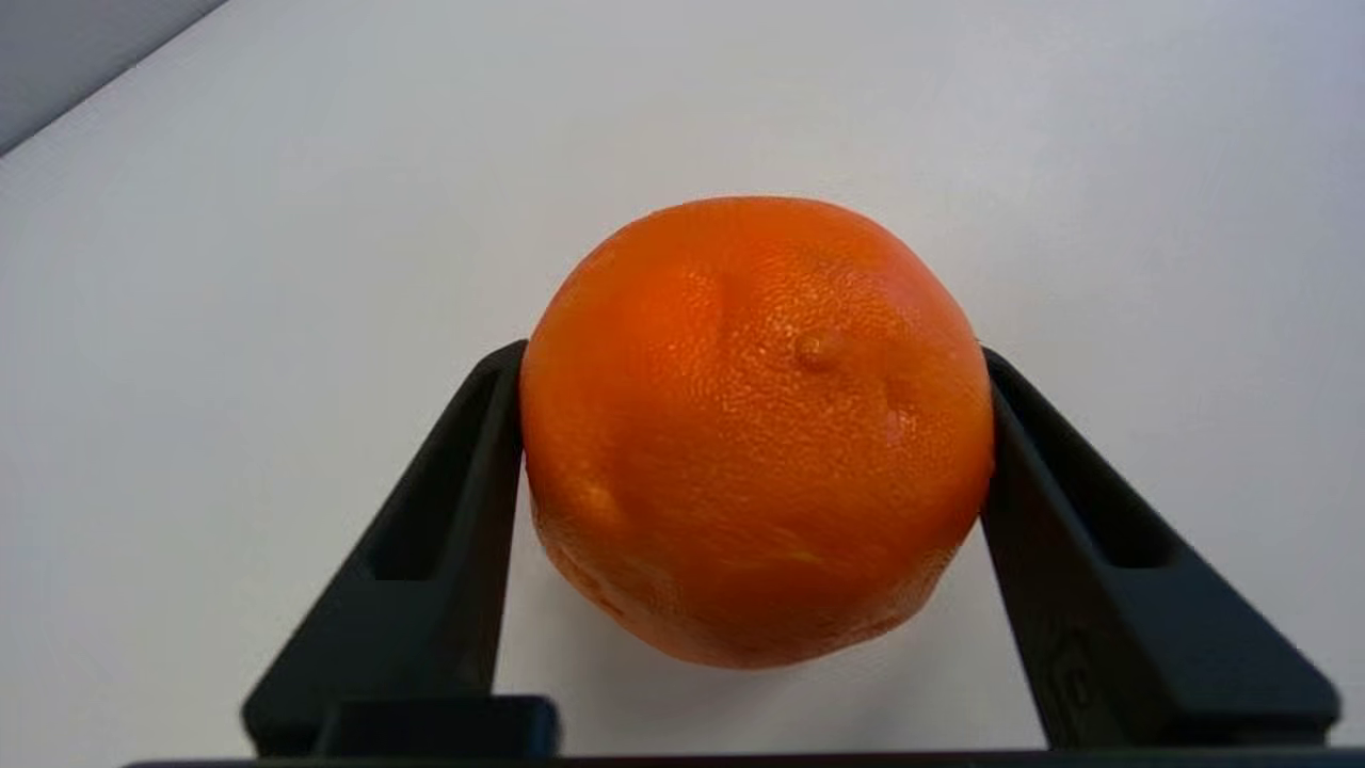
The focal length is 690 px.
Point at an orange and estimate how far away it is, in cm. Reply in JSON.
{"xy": [755, 387], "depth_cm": 7.9}
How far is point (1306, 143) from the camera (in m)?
0.184
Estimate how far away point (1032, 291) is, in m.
0.171
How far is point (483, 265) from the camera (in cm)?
16.8
